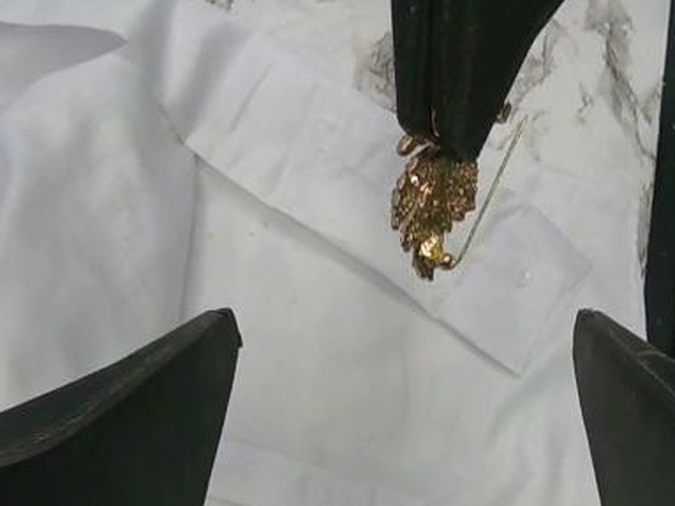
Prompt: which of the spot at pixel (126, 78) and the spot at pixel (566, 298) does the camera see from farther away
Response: the spot at pixel (566, 298)

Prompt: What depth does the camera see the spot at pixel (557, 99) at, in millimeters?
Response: 473 millimetres

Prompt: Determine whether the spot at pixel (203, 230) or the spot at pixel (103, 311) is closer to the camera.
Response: the spot at pixel (103, 311)

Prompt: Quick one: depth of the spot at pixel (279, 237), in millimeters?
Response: 400 millimetres

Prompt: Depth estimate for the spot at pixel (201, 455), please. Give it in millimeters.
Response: 132 millimetres

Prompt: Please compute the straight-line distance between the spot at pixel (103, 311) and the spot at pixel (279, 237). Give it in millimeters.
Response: 119 millimetres

